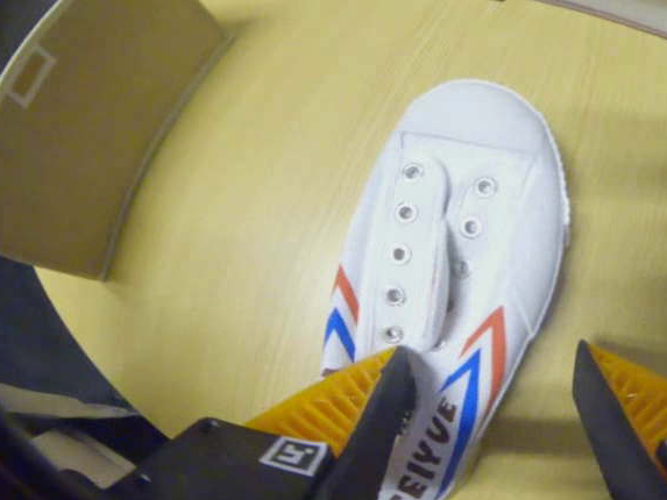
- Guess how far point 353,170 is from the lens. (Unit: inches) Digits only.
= 8.7
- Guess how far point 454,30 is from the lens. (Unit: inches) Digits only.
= 8.2
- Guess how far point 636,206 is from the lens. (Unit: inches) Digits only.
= 5.6
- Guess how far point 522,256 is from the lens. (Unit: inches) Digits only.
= 5.3
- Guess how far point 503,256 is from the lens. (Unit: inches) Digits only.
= 5.5
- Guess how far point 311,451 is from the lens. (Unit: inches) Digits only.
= 3.3
